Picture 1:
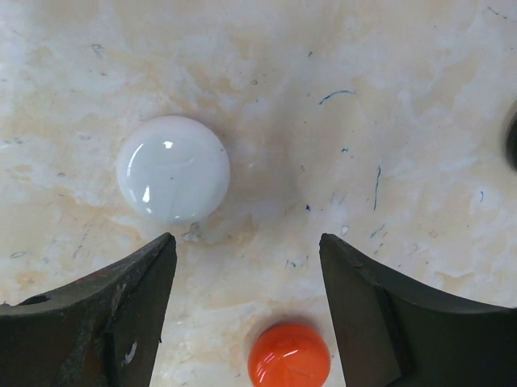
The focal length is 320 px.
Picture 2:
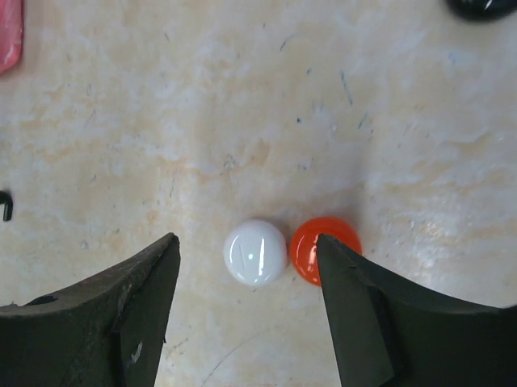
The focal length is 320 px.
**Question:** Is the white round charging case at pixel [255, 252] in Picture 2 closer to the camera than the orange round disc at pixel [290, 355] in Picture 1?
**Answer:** No.

